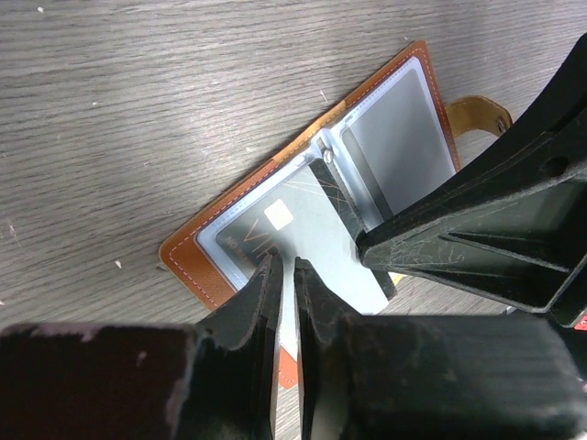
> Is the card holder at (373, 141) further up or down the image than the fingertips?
up
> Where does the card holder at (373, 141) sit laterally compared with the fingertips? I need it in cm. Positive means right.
4.2
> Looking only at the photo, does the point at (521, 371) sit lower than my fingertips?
yes
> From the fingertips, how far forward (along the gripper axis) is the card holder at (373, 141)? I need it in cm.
5.8
